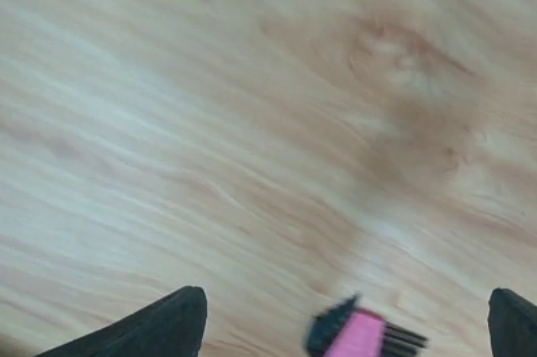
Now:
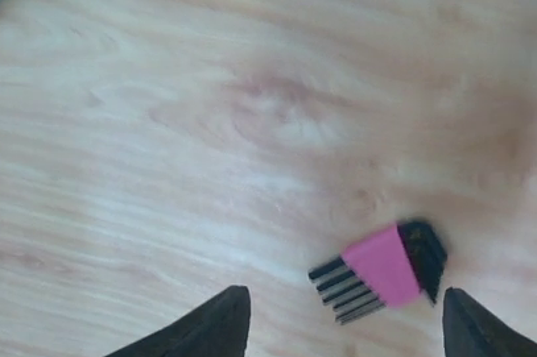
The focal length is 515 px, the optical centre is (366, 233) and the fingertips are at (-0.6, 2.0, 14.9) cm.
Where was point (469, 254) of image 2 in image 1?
[524, 223]
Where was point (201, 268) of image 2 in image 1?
[265, 191]
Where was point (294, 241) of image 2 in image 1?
[372, 183]
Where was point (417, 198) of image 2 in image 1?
[495, 166]
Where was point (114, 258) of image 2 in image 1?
[170, 165]
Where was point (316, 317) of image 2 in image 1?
[374, 261]
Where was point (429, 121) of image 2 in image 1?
[524, 102]
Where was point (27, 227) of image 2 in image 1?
[69, 110]
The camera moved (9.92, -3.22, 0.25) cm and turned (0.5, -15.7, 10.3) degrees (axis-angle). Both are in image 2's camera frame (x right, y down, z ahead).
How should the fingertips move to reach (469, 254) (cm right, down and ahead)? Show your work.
Same point in image 1: (524, 223)
Lens distortion: small
Corrected for the turn = (524, 223) rotated by (-0.5, 15.7, -10.3) degrees = (692, 181)
Disparity in x = 692 - 469 = 223 px
Pixels from centre = 692 - 366 = 326 px
Depth = (focal length * move right - pixels from centre * move ahead) / disparity = (515 * 9.92 - 326 * 0.25) / 223 = (5108.8 - 81.5) / 223 = 5027.3 / 223 = 22.5 cm
Right of the camera = (x - centre x) * depth / focal length = (469 - 366) * 22.5 / 515 = 4.5 cm
Down from the camera = (y - centre y) * depth / focal length = (254 - 233) * 22.5 / 515 = 0.9 cm
From the fingertips = (right, down, depth) - fingertips = (4.5, 0.9, 22.5) - (-0.6, 2.0, 14.9) = (5.1, -1.1, 7.6) cm
Between the fingers? no
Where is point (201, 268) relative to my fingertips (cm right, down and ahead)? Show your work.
Same point in image 1: (265, 191)
Lens distortion: small
Corrected for the turn = (265, 191) rotated by (-0.5, 15.7, -10.3) degrees = (401, 202)
Disparity in x = 401 - 201 = 200 px
Pixels from centre = 401 - 366 = 35 px
Depth = (focal length * move right - pixels from centre * move ahead) / disparity = (515 * 9.92 - 35 * 0.25) / 200 = (5108.8 - 8.75) / 200 = 5100.05 / 200 = 25.5 cm
Right of the camera = (x - centre x) * depth / focal length = (201 - 366) * 25.5 / 515 = -8.2 cm
Down from the camera = (y - centre y) * depth / focal length = (268 - 233) * 25.5 / 515 = 1.7 cm
From the fingertips = (right, down, depth) - fingertips = (-8.2, 1.7, 25.5) - (-0.6, 2.0, 14.9) = (-7.6, -0.3, 10.6) cm
Between the fingers? no
